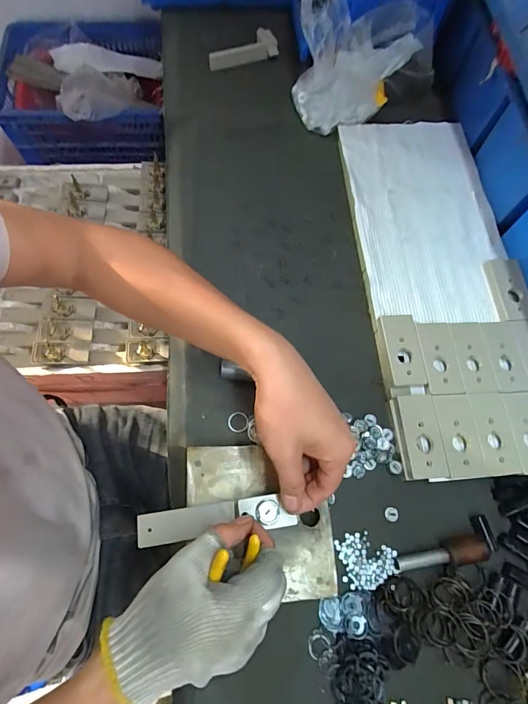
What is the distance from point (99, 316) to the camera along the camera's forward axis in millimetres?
726

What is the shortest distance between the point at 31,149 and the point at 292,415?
117.6cm

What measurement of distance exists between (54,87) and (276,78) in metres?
0.73

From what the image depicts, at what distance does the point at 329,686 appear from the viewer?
34.8 cm

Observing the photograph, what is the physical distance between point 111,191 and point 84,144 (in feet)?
1.07

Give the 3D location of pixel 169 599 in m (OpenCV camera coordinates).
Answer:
(-0.069, 0.179, 0.265)

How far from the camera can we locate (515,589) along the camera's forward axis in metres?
0.38

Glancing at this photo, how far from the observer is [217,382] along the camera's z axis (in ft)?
1.47

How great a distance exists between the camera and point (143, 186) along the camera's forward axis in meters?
0.82

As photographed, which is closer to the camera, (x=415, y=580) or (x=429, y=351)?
(x=415, y=580)

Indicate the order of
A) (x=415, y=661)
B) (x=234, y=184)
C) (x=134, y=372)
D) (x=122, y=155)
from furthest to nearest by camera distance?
(x=122, y=155)
(x=134, y=372)
(x=234, y=184)
(x=415, y=661)

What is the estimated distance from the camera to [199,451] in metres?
0.40

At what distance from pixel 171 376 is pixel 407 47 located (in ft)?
1.72

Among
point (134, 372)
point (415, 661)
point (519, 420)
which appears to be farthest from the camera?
point (134, 372)

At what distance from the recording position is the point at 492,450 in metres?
0.42

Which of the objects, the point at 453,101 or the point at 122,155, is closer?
the point at 453,101

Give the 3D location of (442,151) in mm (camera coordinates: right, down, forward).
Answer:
(298, -336, 622)

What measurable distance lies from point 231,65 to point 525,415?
2.414 feet

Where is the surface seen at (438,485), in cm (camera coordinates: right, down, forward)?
(19.8, 15.2, 42.4)

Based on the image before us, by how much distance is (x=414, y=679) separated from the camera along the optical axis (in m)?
0.35

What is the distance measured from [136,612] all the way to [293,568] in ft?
0.52

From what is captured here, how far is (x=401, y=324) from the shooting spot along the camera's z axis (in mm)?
467

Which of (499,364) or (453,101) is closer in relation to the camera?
(499,364)
